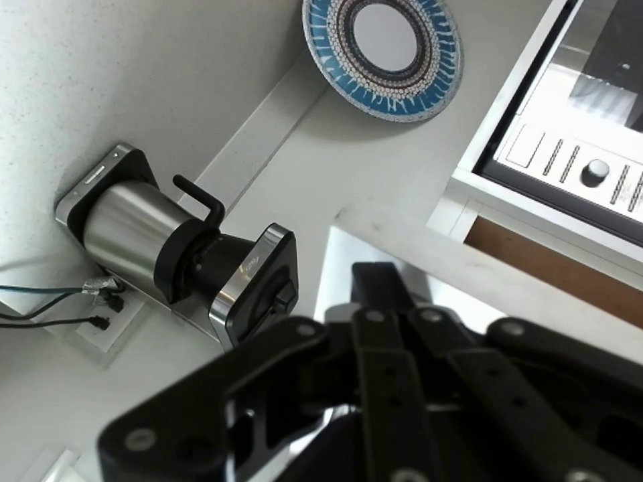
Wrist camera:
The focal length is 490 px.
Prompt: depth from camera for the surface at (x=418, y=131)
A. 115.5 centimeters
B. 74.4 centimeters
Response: A

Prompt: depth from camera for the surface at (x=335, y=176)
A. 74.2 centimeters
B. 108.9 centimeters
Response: B

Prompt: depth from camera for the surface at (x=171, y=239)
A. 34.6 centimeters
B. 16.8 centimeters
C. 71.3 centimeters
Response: C

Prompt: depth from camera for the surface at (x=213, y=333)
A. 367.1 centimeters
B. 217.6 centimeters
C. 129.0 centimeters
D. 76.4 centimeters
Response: D

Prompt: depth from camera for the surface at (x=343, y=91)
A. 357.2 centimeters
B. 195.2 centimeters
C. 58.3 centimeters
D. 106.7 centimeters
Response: D

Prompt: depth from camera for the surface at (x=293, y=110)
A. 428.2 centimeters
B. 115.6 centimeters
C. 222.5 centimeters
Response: B

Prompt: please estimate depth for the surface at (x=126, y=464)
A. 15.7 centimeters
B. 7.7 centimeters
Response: B

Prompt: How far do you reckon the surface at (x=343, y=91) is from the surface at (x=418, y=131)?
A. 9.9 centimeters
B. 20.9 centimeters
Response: B

